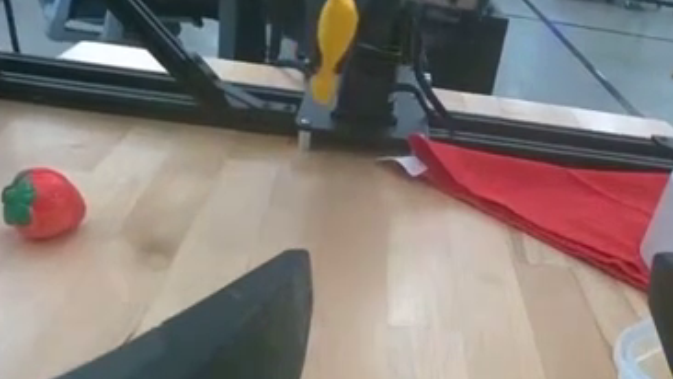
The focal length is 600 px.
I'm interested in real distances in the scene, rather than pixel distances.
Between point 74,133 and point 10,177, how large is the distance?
84mm

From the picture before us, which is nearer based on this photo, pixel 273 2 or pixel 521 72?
pixel 273 2

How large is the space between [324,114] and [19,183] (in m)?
0.268

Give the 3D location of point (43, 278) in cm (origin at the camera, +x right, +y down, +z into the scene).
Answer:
(-17.6, 5.4, 38.6)

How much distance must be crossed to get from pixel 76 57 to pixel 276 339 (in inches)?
25.59

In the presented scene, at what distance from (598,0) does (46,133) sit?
16.201 ft

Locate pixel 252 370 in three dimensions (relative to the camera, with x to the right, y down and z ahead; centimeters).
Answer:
(-1.1, 2.5, 8.5)

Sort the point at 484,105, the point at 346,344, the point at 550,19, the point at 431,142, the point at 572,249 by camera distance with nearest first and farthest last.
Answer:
the point at 346,344, the point at 572,249, the point at 431,142, the point at 484,105, the point at 550,19

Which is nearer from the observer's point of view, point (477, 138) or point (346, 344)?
point (346, 344)

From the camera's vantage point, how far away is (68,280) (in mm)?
386

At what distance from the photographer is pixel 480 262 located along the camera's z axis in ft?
1.436

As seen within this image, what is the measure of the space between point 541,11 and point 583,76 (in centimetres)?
115.2

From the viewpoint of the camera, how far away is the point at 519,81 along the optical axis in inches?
123.75

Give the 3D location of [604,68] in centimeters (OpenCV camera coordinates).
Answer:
(165.1, -74.4, 347.5)

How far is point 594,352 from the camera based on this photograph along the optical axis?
14.32 inches

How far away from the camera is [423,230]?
468 millimetres

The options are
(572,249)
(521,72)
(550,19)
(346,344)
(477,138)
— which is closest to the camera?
(346,344)

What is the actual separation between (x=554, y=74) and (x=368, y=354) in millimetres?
3281

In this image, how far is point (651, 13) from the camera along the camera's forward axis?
4.492 meters

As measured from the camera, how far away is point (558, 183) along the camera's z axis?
0.539 metres

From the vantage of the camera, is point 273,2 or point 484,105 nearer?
point 273,2

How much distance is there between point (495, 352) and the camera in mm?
358

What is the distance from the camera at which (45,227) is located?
40.5 centimetres
